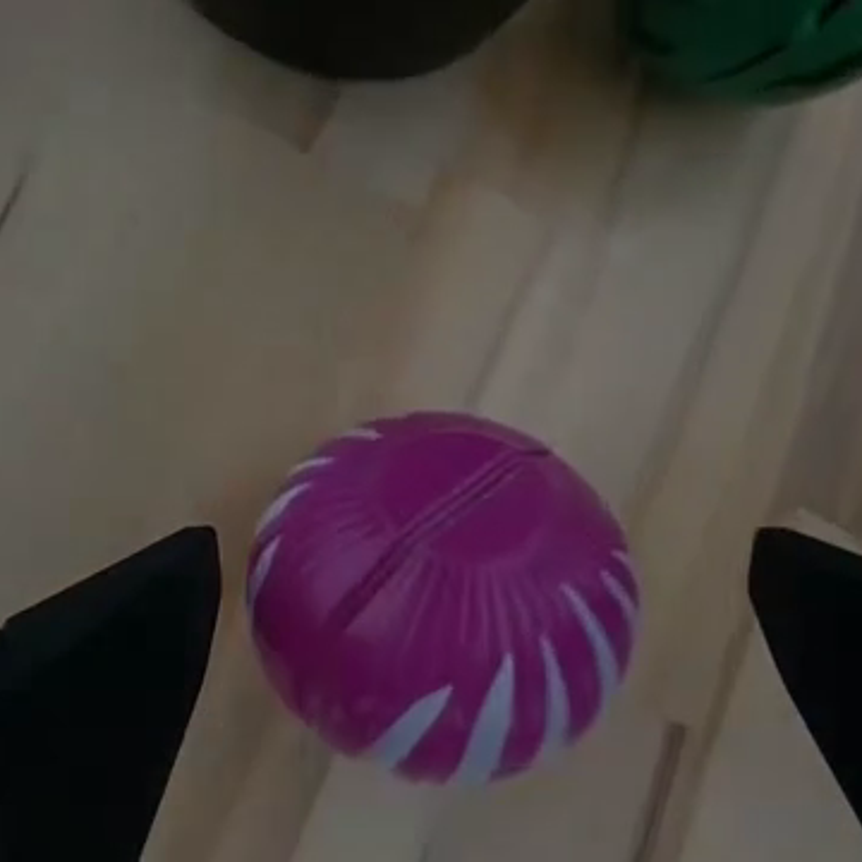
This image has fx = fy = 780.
### Could a parallel gripper set to 3 centimetres close around the purple striped ball at pixel (444, 595)?
1) No
2) Yes
1) No

### How far does the purple striped ball at pixel (444, 595) lie from the point of view of this shot?
1) 9.5 centimetres
2) 15.3 centimetres
1) 9.5 centimetres

